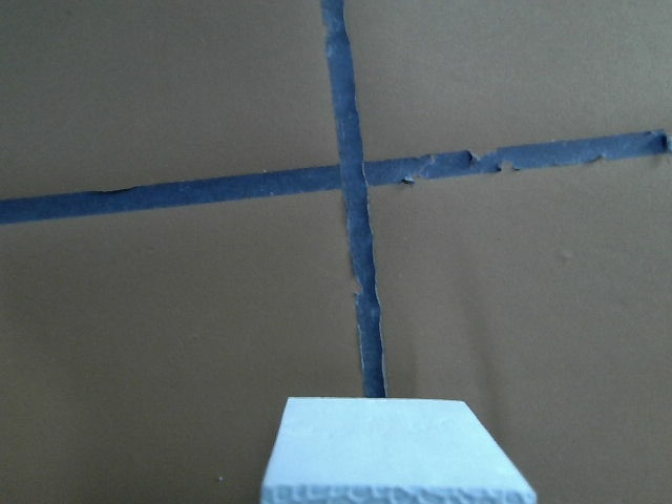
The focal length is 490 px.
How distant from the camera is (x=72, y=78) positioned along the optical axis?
0.19 metres

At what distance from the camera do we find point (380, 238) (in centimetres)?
19.3

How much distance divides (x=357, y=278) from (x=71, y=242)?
114mm

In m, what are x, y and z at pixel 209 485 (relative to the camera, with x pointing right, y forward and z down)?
(-0.050, 0.191, 0.093)

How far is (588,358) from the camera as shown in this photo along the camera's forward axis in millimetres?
192

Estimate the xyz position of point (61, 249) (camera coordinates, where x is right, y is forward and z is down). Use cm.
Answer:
(-10.9, 19.2, 0.0)

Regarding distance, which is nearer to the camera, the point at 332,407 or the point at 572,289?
the point at 332,407

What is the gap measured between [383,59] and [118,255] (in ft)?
0.43

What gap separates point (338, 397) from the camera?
192mm

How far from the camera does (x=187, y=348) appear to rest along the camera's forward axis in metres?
0.19

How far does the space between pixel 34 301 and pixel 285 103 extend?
12.7 centimetres

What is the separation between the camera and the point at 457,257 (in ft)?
0.63

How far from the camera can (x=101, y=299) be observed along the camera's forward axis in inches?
7.56

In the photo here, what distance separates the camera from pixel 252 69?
19.4 cm

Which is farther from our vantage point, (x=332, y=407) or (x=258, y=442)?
(x=258, y=442)

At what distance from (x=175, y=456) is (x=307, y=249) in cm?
9.7

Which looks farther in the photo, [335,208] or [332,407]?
[335,208]

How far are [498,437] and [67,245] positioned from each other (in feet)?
0.61

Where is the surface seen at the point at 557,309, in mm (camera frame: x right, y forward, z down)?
(87, 192, 23)

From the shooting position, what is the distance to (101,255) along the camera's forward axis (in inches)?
7.58
